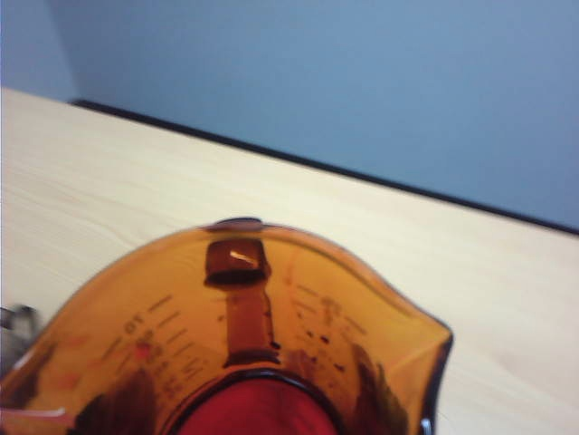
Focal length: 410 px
* **which farther the surface at (457,291) or the surface at (508,154):** The surface at (508,154).
